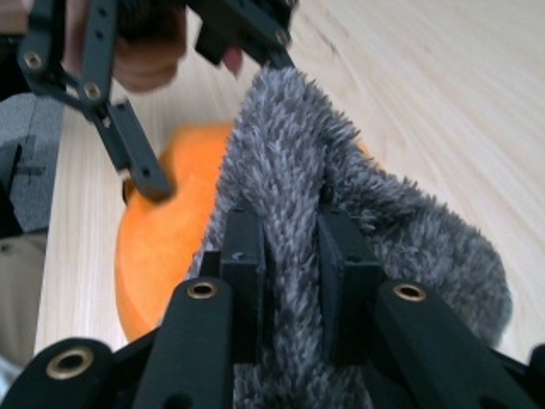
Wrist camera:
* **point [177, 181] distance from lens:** 0.132 metres
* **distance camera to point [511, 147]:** 0.273 metres
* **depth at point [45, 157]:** 1.296 metres
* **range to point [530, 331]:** 0.190 metres
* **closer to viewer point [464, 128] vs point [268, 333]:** point [268, 333]
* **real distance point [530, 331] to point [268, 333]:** 0.168 metres
